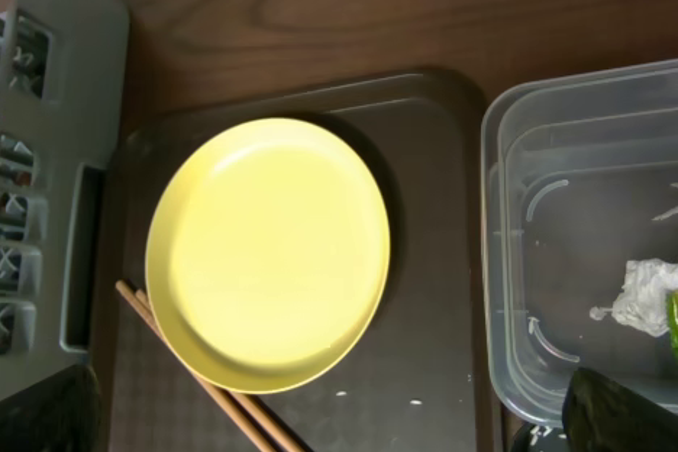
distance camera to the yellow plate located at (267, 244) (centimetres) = 33.5
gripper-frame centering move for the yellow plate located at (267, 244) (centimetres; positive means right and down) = [-4.3, 7.3]
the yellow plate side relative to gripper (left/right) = left
